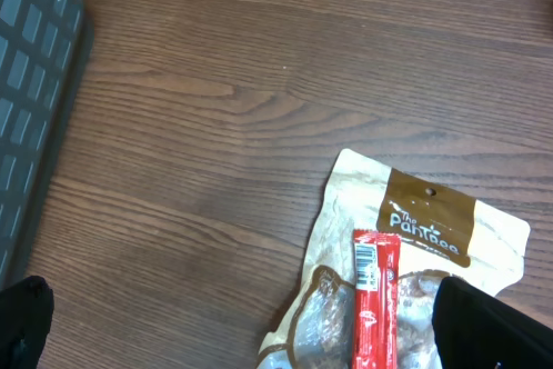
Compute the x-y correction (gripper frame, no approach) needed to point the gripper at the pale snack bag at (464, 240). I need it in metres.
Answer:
0.171 to the right / 0.095 down
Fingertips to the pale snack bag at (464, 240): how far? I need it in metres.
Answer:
0.246
